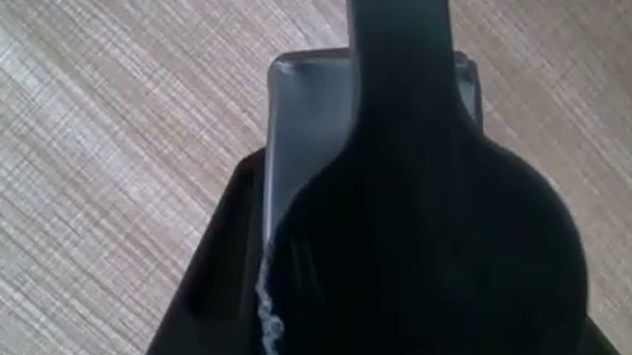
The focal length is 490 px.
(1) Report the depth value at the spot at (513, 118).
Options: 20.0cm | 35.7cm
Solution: 20.0cm
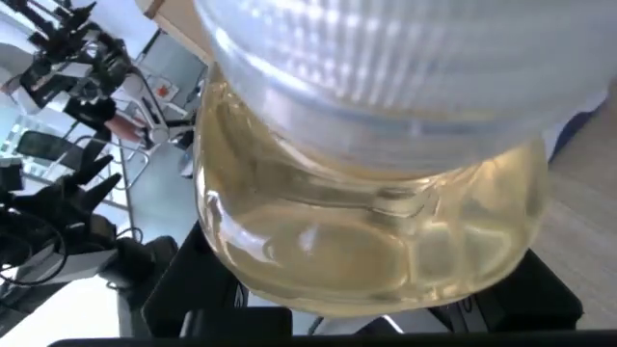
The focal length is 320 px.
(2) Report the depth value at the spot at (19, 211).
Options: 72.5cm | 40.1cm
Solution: 40.1cm
